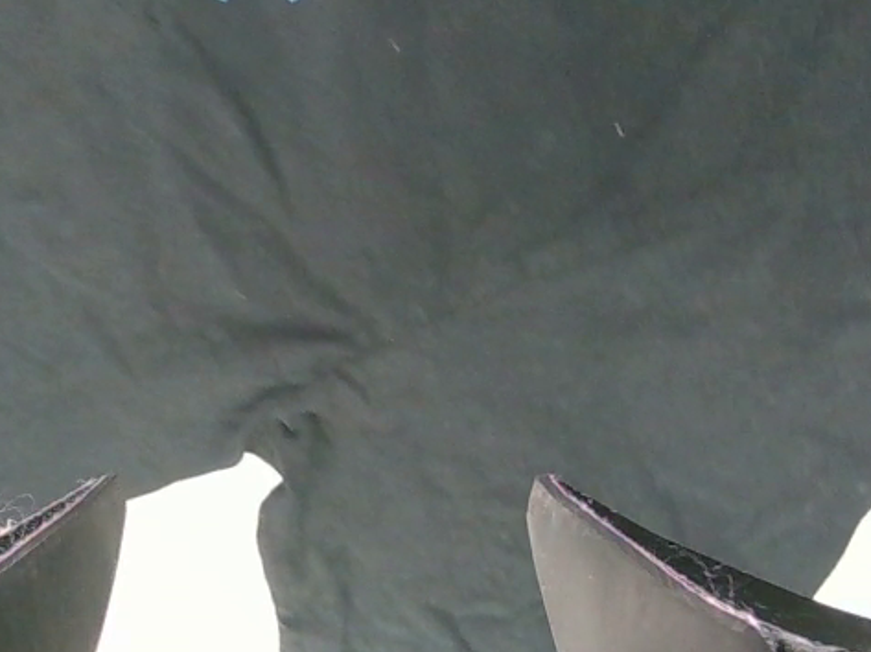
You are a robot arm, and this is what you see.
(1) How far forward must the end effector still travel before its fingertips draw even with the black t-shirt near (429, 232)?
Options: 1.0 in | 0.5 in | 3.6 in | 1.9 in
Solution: 3.6 in
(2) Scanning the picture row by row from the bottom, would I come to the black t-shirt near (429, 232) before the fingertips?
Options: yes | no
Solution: no
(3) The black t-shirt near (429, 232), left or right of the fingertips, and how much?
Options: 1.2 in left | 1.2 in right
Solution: 1.2 in right
